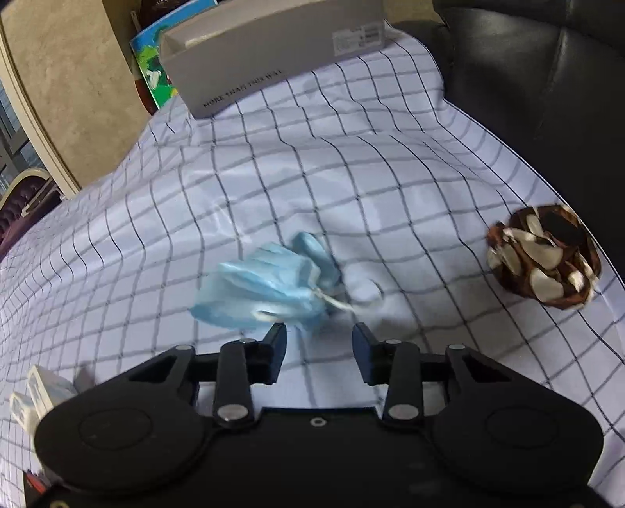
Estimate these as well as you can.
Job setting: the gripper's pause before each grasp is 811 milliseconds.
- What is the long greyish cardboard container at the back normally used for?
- Holding or packaging things
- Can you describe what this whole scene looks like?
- A black two-fingered gripper points toward a crumpled light blue item with white loops, lying on a white cloth with a dark grid pattern. A brown and cream woven-looking round object sits to the right, and a long greyish box is at the back. Black padded seating is visible at the upper right, with a beige wall at the upper left.
- Determine the distance from the point at (x=236, y=199) to the grey box at (x=274, y=51). Answer in cm.
- 23.1 cm
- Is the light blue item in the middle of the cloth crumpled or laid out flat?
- Crumpled
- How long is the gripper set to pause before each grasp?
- It is set to pause for 811 milliseconds before each grasp.
- closer one? the point at (x=365, y=485) / the grey box at (x=274, y=51)
- The point at (x=365, y=485)
